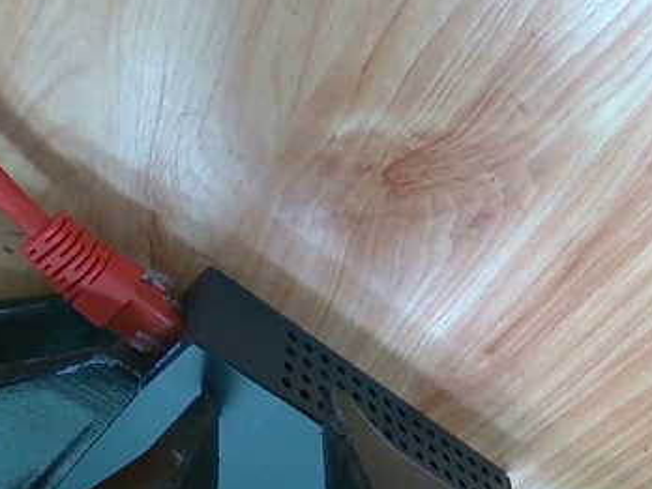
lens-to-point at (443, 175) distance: 14 cm
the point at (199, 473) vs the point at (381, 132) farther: The point at (381, 132)
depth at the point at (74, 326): 15 cm
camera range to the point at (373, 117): 14 cm
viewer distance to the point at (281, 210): 15 cm
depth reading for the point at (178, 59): 13 cm
